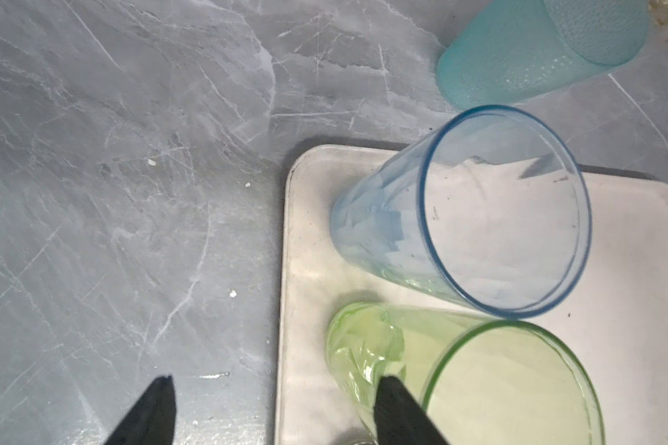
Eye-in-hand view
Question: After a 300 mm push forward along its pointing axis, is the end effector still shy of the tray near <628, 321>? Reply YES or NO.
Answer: NO

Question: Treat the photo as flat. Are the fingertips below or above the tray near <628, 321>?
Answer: In the photo, the fingertips are below the tray near <628, 321>.

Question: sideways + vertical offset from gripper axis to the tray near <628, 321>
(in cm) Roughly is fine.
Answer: The sideways and vertical offset from the gripper's axis to the tray near <628, 321> is 31 cm to the right and 16 cm down.

